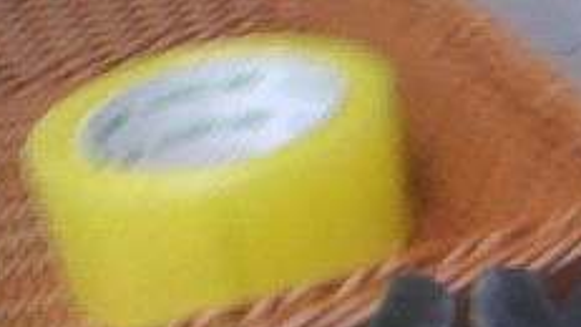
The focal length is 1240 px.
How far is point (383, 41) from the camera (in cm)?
47.3
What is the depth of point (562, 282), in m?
0.295
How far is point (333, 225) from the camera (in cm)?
34.2
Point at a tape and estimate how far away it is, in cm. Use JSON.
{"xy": [217, 174], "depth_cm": 33.3}
